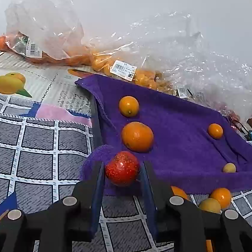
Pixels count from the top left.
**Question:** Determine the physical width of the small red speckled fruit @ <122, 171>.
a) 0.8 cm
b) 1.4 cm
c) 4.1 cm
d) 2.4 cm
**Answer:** d)

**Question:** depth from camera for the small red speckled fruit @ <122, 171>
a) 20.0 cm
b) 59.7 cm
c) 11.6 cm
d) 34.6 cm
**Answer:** c)

